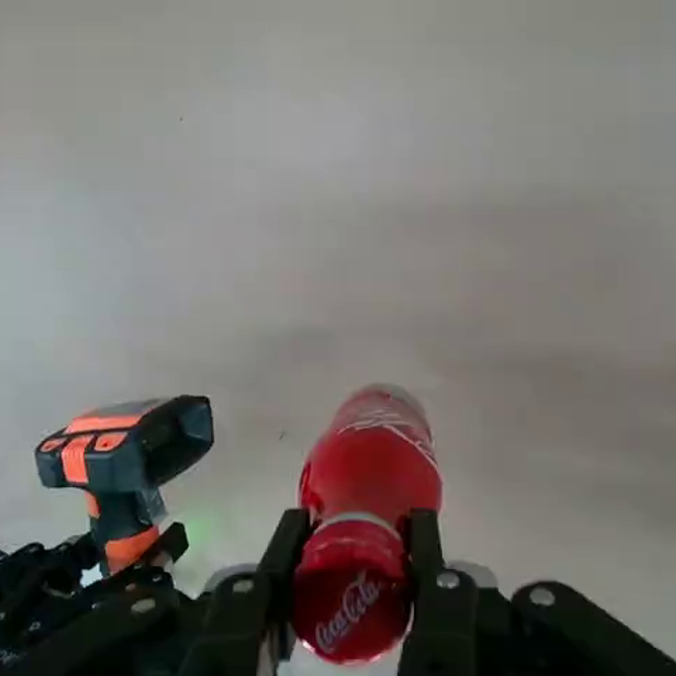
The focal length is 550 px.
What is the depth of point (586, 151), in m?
0.435
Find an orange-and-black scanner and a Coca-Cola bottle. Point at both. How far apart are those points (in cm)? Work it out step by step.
Orange-and-black scanner: at (117, 451), depth ≈ 34.8 cm
Coca-Cola bottle: at (371, 471), depth ≈ 14.8 cm
Offset in the image plane ≈ 17.5 cm
Depth offset = 34.8 − 14.8 = 20.0 cm
Total distance = √(offset in the image plane² + depth offset²) = √(17.5² + 20.0²) = 26.6 cm
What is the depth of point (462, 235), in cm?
50.5
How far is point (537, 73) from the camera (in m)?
0.434
